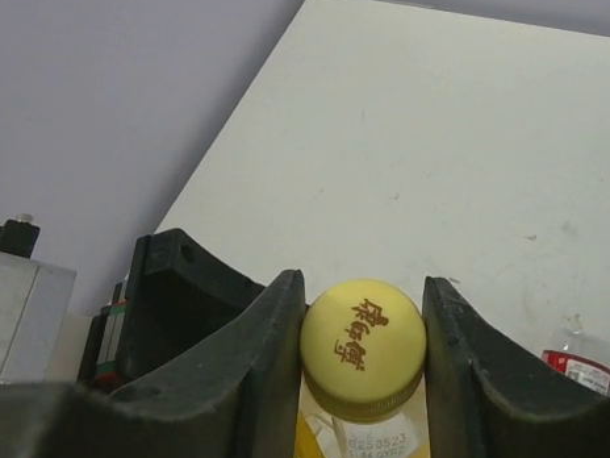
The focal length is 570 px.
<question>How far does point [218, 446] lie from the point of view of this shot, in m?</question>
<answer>0.065</answer>
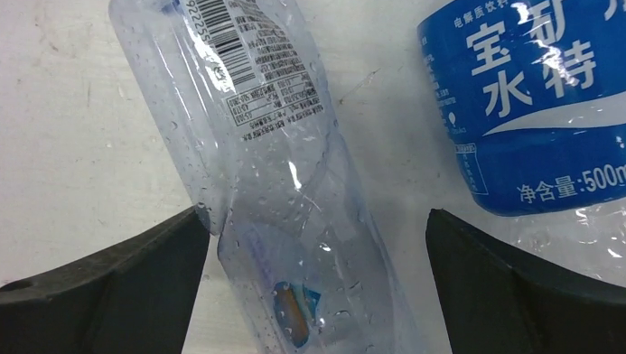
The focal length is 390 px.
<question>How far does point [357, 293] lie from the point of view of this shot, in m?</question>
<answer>0.127</answer>
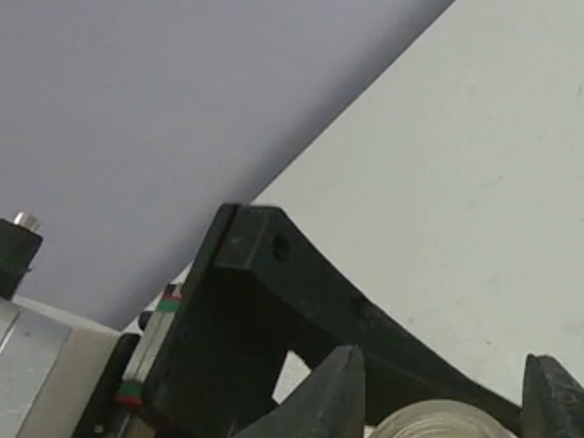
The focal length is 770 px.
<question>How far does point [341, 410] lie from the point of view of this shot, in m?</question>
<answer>0.114</answer>
